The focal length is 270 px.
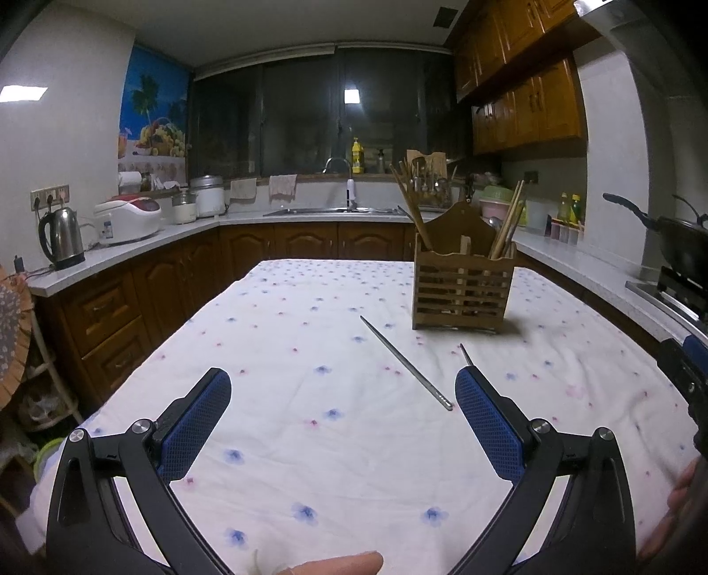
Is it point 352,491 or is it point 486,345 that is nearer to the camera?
point 352,491

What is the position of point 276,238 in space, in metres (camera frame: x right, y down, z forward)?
(-0.357, -0.288, 1.462)

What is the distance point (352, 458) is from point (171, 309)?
1188mm

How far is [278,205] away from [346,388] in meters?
1.866

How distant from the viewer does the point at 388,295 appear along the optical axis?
502 mm

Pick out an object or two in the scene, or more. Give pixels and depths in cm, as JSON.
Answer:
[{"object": "diagonal chopstick", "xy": [405, 362], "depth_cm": 30.8}]

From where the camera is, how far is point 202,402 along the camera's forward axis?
3.25 inches

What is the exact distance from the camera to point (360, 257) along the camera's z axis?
4.777 ft

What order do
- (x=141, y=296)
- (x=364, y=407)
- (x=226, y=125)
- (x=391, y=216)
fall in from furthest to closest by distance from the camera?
(x=226, y=125)
(x=391, y=216)
(x=141, y=296)
(x=364, y=407)

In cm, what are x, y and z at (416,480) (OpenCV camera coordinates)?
(5.7, 14.2, 16.3)

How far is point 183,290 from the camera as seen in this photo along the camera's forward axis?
46.14 inches

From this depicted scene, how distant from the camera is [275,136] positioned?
75.64 inches

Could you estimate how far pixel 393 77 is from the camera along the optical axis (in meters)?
1.661

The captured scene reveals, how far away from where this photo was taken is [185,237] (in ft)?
3.834

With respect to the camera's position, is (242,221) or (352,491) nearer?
(352,491)

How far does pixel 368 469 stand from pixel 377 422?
52 mm

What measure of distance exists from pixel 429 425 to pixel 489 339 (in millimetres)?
192

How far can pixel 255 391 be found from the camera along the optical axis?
0.261 metres
